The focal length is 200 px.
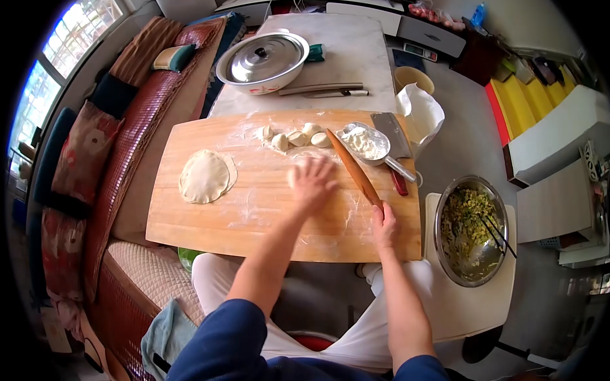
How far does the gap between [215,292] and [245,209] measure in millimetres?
257

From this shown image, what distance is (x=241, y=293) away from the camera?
290 mm

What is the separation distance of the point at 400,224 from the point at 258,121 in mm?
565

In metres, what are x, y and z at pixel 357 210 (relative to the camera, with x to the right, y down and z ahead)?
(0.144, 0.055, 0.542)

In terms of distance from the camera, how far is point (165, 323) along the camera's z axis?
49.1 centimetres

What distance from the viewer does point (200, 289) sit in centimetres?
46.4

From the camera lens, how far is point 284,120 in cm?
66.9

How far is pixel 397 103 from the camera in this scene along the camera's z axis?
0.69 meters

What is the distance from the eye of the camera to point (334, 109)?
668mm

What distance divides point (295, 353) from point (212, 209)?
0.48 meters

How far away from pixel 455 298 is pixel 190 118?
1.53 metres

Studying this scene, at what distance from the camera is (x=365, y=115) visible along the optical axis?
0.64 meters

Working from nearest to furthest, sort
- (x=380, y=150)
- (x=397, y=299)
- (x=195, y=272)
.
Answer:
(x=397, y=299)
(x=195, y=272)
(x=380, y=150)

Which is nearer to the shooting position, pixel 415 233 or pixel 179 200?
pixel 415 233

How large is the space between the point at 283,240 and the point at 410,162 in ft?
1.47

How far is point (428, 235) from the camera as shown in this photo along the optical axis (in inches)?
21.02

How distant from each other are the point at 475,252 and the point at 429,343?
1.482 feet

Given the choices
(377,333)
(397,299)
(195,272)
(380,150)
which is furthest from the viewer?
(380,150)

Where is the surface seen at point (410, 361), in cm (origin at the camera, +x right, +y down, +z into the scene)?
(16.6, 27.2, 20.1)

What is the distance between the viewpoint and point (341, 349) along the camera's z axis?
400mm

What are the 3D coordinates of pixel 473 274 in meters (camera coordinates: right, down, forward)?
(0.534, 0.259, 0.434)

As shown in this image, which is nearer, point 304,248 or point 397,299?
point 397,299
